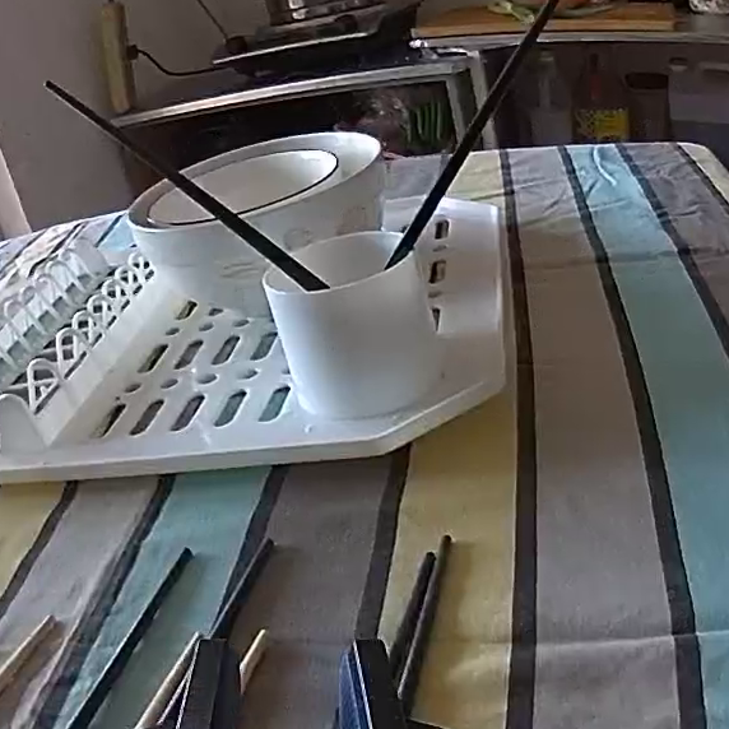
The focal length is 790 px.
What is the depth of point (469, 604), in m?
0.252
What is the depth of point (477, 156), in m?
0.624
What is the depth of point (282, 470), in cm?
33.5
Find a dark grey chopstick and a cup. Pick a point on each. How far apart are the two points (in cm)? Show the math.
Dark grey chopstick: at (270, 249), depth: about 34.0 cm
Cup: at (362, 347), depth: about 31.3 cm
Gap in the image plane: about 6.1 cm
Depth gap = 34.0 - 31.3 = 2.7 cm
Distance = sqrt(gap in the image plane^2 + depth gap^2) = sqrt(6.1^2 + 2.7^2) = 6.7 cm
